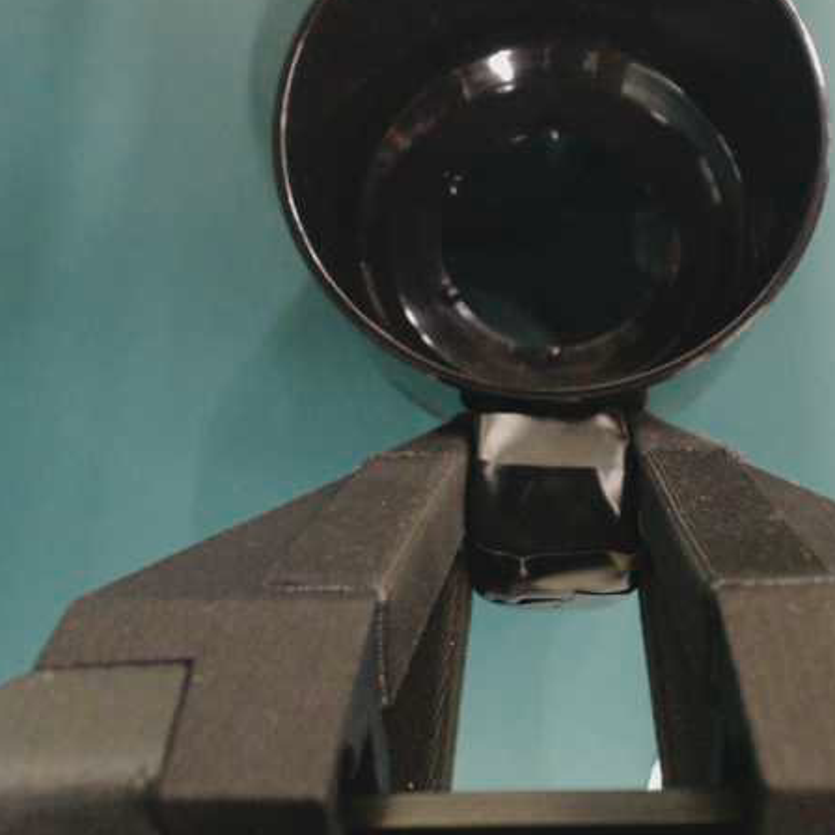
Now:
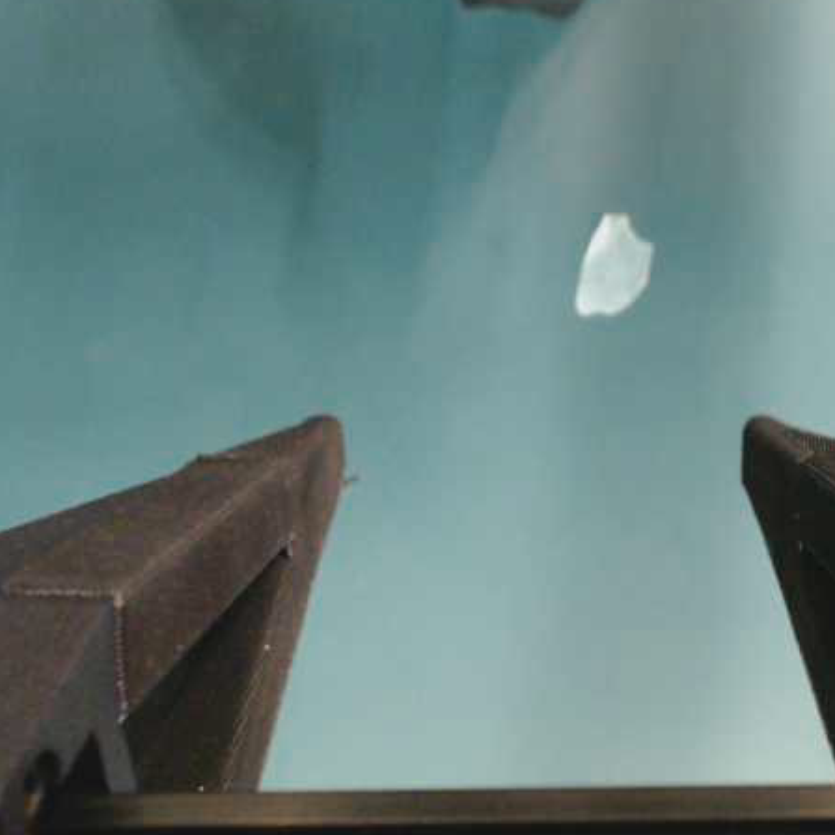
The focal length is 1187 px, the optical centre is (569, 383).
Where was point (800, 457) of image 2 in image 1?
on the gripper
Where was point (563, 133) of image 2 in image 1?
[611, 659]
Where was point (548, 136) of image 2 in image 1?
[596, 665]
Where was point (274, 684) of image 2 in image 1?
on the gripper
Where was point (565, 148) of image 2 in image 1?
[615, 675]
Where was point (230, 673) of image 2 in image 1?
on the gripper
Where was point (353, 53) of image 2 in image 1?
hidden
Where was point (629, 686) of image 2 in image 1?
out of view
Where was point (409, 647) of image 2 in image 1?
out of view
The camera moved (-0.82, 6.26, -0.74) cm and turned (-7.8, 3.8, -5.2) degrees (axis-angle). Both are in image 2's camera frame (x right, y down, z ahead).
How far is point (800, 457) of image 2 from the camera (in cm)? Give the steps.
In image 1: it moves with the camera, so can't triangulate
Depth by eye ≈ 14.1 cm
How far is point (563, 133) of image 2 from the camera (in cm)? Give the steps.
In image 1: (611, 659)
Lens distortion: small
With the camera's turn undone = (611, 659) rotated by (7.8, -3.8, 5.2) degrees = (515, 492)
Disparity in y = 492 - 133 = 359 px
Pixels from centre = 492 - 383 = 109 px
Depth = (focal length * move down - pixels from centre * move ahead) / disparity = (1187 * 6.26 - 109 * (-0.74)) / 359 = (7430.62 - (-80.66)) / 359 = 7511.28 / 359 = 20.9 cm
